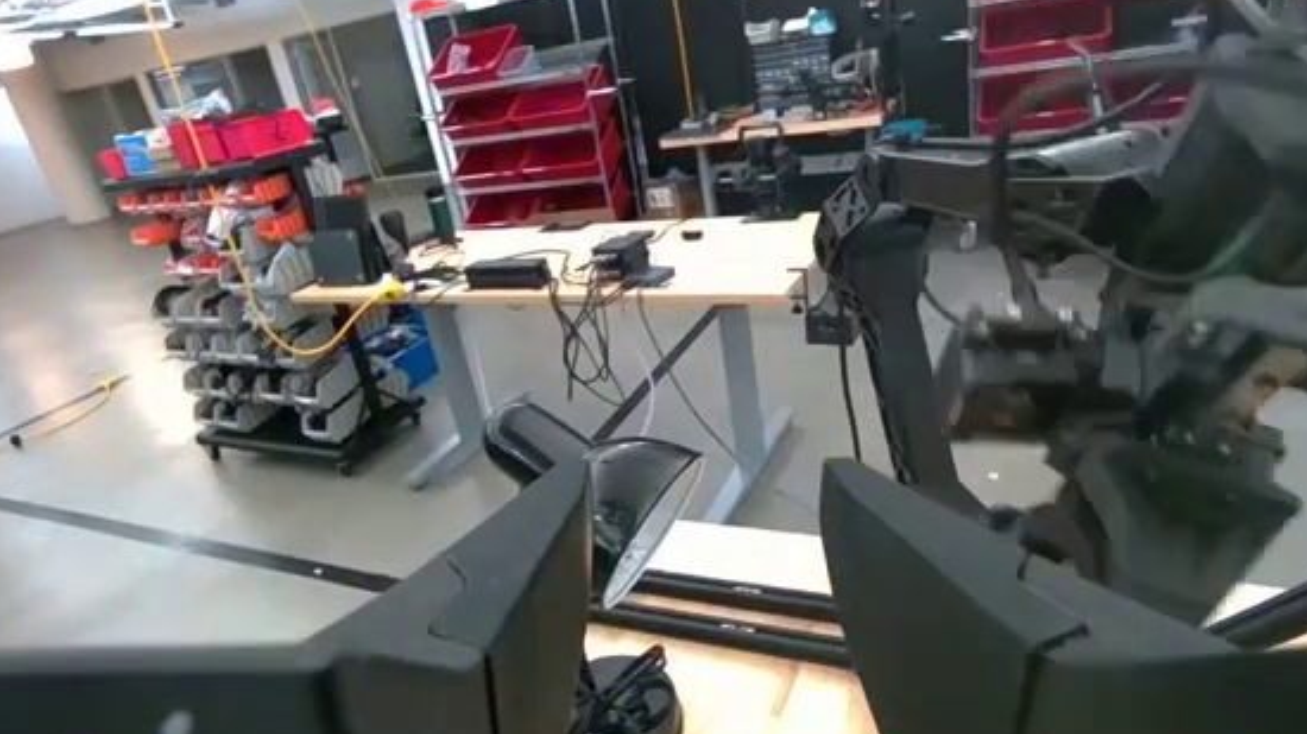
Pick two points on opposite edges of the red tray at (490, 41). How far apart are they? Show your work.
True size ~ 51.7 cm
Opposite edges: (433, 67), (507, 50)
Size in the image = sqrt((507 - 433)**2 + (67 - 50)**2) = 76 px
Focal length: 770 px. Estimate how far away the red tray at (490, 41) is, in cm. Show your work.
Depth = focal length * true size / size in the image = 770 * 51.7 / 76 = 523.8 cm
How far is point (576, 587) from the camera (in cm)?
8.9
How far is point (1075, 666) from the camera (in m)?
0.056
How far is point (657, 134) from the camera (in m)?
4.975
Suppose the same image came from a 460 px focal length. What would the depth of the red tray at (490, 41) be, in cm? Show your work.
Depth = focal length * true size / size in the image = 460 * 51.7 / 76 = 312.9 cm
